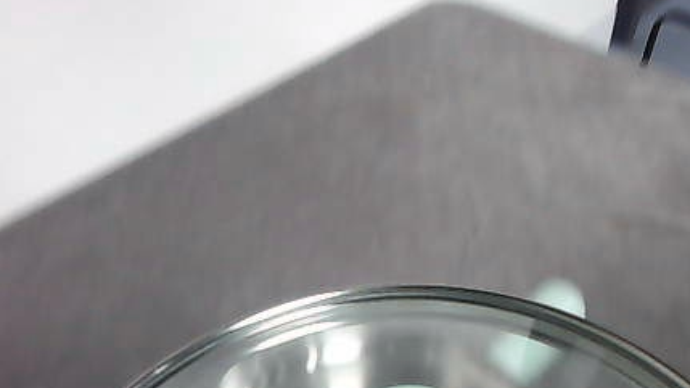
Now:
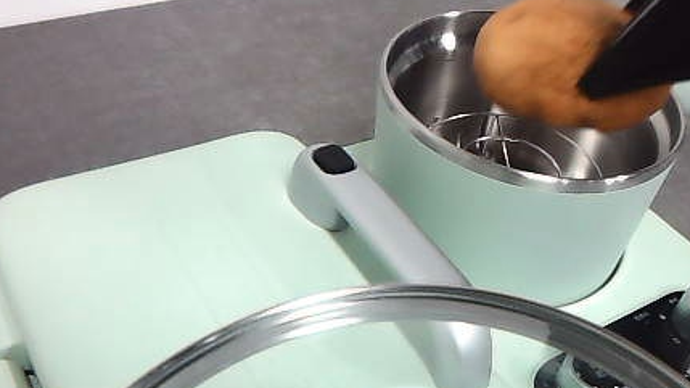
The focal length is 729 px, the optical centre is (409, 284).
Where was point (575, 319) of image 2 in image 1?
moved
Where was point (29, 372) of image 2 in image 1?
out of view
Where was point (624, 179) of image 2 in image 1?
out of view
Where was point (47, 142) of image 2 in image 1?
out of view
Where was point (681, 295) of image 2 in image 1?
out of view
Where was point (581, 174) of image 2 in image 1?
out of view
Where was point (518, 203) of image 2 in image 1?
out of view
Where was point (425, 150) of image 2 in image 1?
out of view
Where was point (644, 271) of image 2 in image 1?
out of view
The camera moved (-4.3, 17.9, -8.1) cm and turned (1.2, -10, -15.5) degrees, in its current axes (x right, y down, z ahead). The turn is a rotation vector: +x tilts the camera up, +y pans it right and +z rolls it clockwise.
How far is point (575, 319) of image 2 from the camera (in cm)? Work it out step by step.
Same point in image 1: it moved, so can't triangulate
Estimated depth ≈ 18.6 cm
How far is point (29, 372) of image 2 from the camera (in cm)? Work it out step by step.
Same point in image 1: out of view, so can't triangulate
Estimated depth ≈ 30.5 cm
